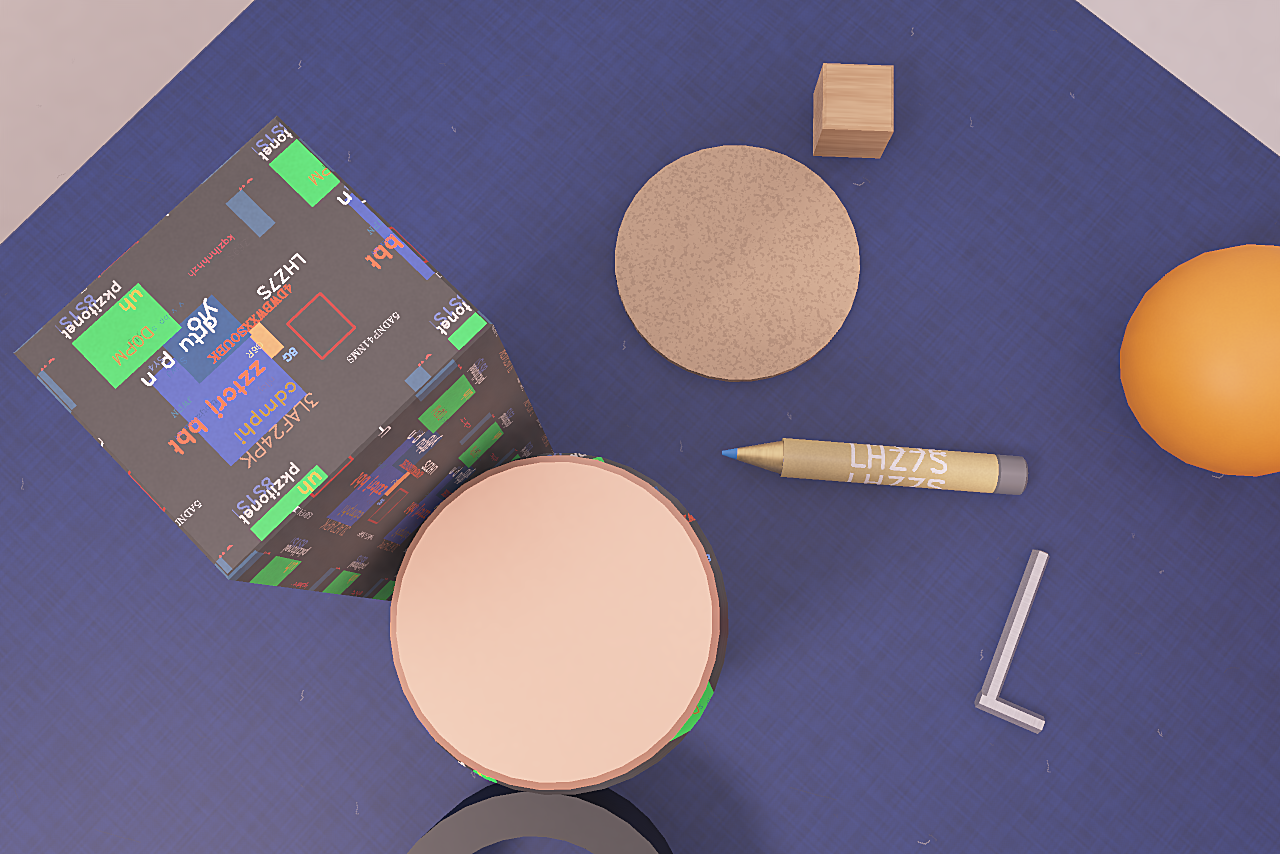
estimated depth of the spot at (557, 484)	0.285 m.
point-to-point distance the cube located at (853, 110)–the hex key located at (1008, 649)	0.206 m.
the box located at (287, 375) depth value	0.224 m.
